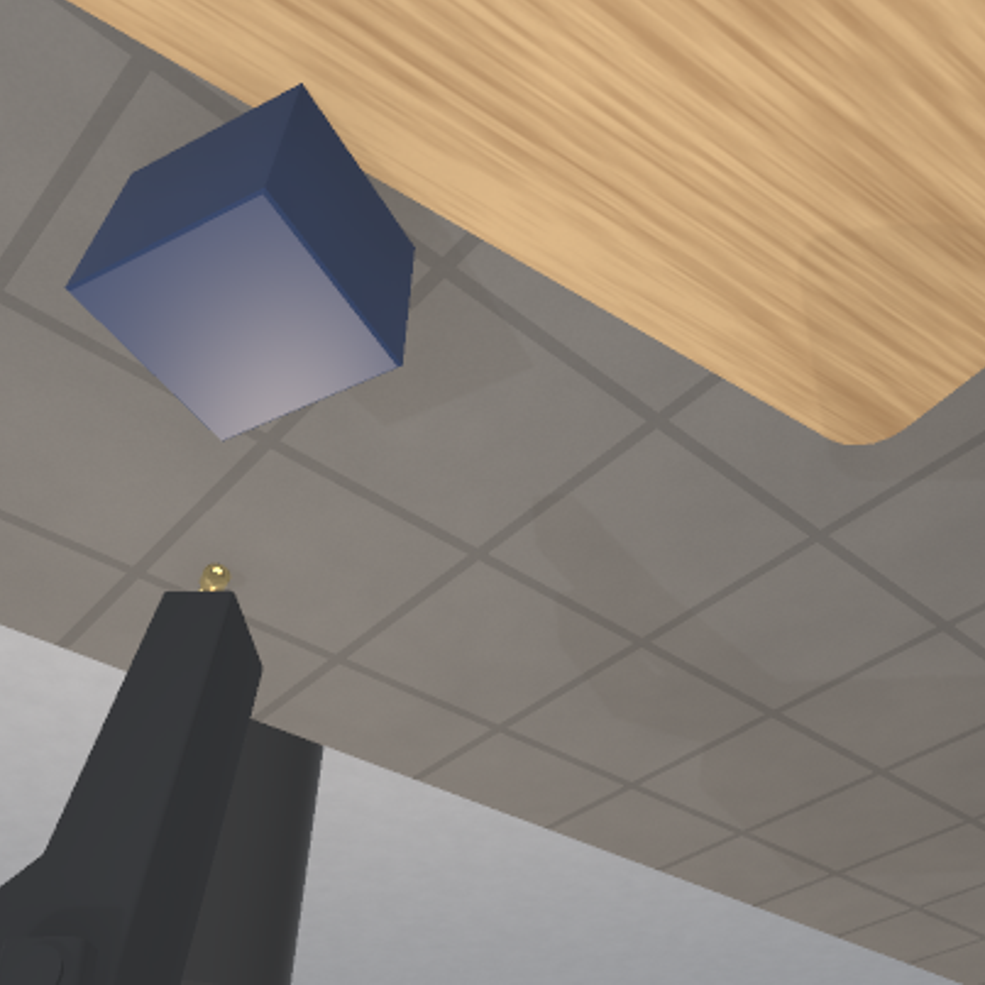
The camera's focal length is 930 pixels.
**side-to-side offset of the cube from fingertips
Roughly is fine. Write numbers in words.**
five centimetres left

**Determine whether the point at (8, 619) is within 10 centimetres of the end-effector fingertips. True or false?**
false

**how far the point at (350, 279) from gripper fingers
Roughly is fine. Write numbers in words.**
six centimetres

**what sideways move puts the gripper in line with the point at (974, 927)? Roughly is fine. Write numbers in words.**
seventeen centimetres right

